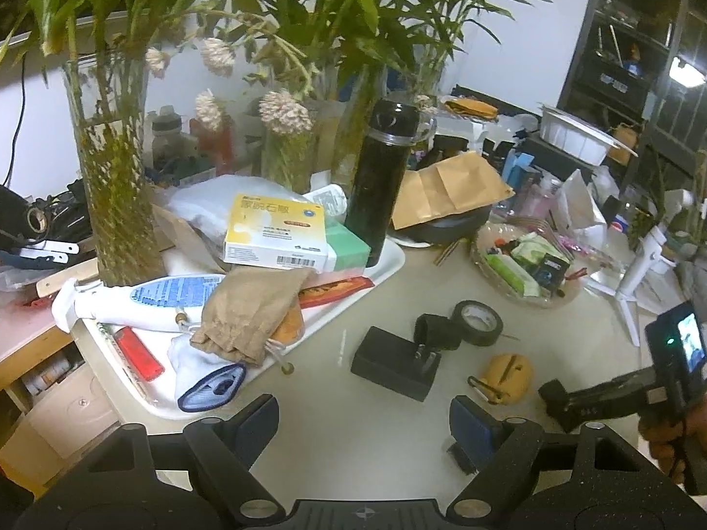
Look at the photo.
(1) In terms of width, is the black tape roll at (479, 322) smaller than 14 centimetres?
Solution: Yep
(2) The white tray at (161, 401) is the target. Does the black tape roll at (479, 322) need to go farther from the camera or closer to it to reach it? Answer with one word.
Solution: Closer
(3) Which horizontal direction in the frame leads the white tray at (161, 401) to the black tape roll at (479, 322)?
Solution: Right
